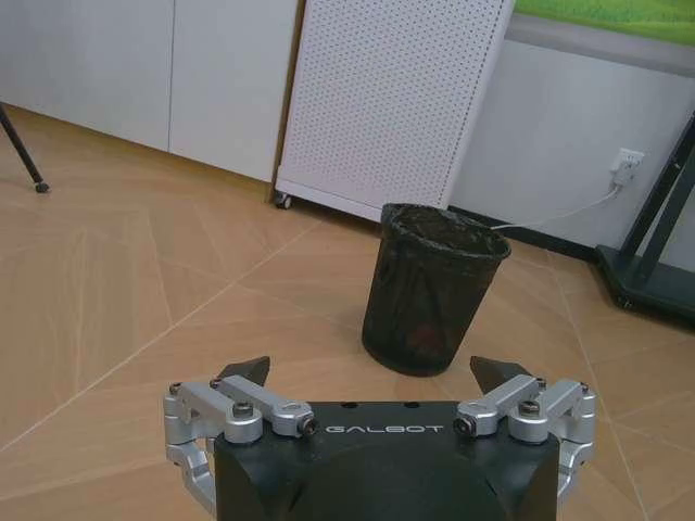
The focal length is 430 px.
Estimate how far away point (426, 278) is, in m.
0.696
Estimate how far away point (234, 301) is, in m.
0.883
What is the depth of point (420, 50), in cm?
116.1
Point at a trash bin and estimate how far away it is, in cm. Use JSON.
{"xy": [440, 257], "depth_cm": 66.8}
